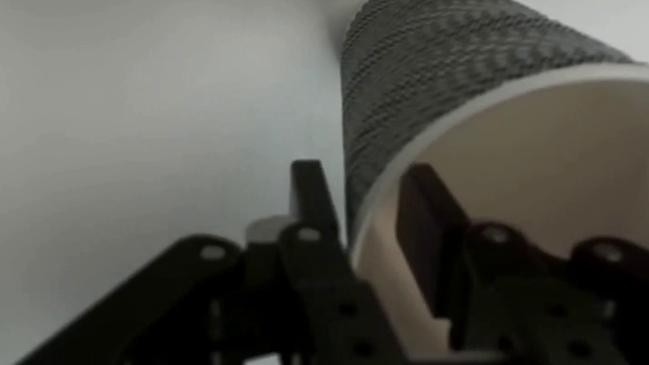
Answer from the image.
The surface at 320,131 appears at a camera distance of 0.272 m.
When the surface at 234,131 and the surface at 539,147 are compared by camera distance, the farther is the surface at 234,131.
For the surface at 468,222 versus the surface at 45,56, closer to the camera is the surface at 468,222.
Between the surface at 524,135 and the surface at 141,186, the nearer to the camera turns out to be the surface at 524,135.
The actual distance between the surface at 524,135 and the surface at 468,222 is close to 0.102 m.
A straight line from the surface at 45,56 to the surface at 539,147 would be 0.180 m long.
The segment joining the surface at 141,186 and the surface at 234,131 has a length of 0.048 m.
